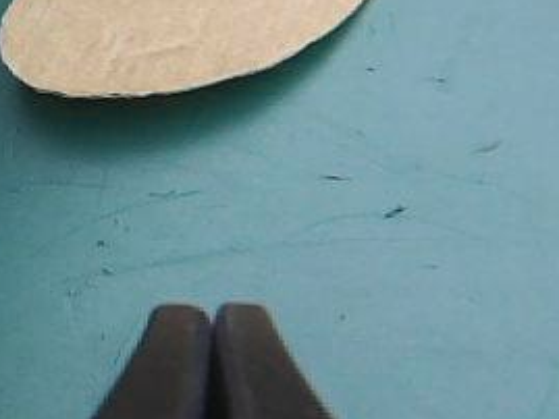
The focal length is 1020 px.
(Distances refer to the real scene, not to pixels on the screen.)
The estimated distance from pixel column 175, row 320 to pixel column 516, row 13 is 18.7cm.
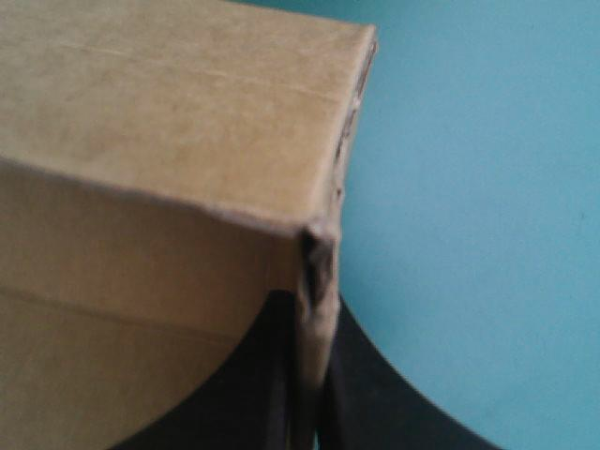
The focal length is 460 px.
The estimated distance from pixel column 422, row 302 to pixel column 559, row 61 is 14.9cm.
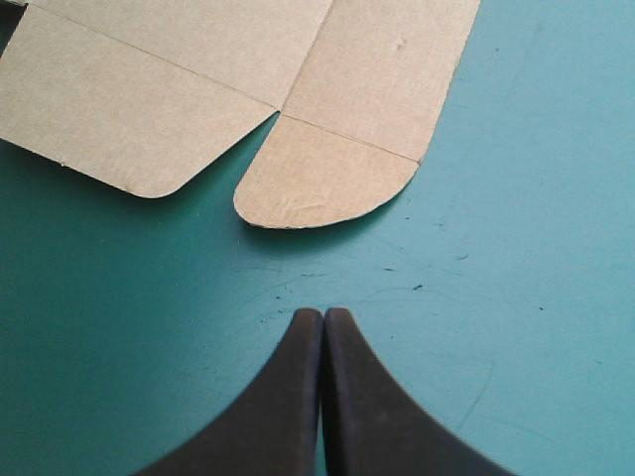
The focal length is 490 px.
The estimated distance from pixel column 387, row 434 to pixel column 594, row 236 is 23.8cm.
